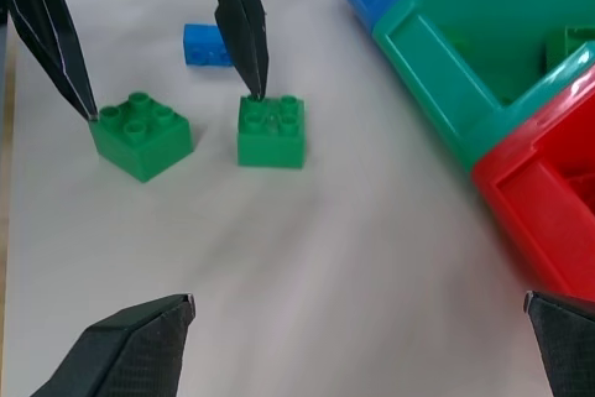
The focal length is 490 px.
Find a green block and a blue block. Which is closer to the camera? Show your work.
Green block: pixel (139, 134), depth ≈ 21.1 cm
Blue block: pixel (204, 48), depth ≈ 27.6 cm
Compare the depths: 21.1 < 27.6
Closer to the camera: green block
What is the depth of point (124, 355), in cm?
7.0
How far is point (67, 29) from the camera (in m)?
0.179
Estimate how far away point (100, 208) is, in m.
0.213
